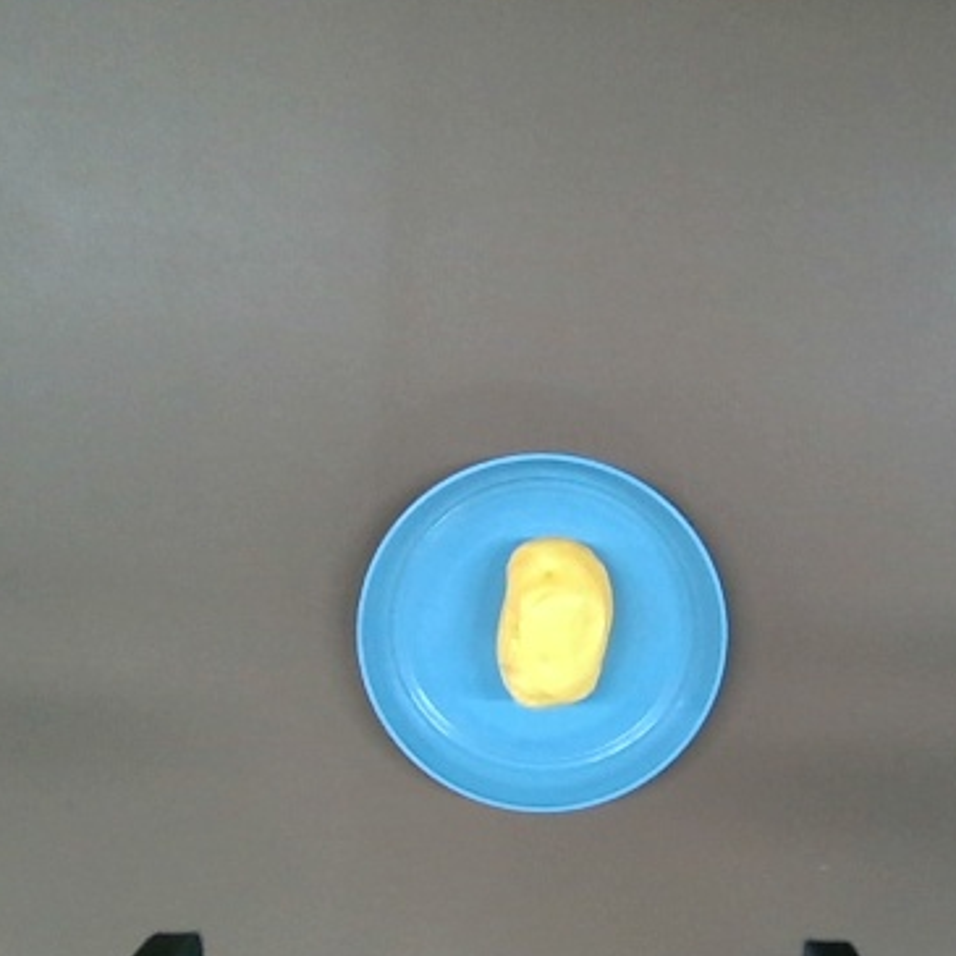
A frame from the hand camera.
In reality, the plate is 0.20 m wide.
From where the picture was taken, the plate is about 0.56 m away.
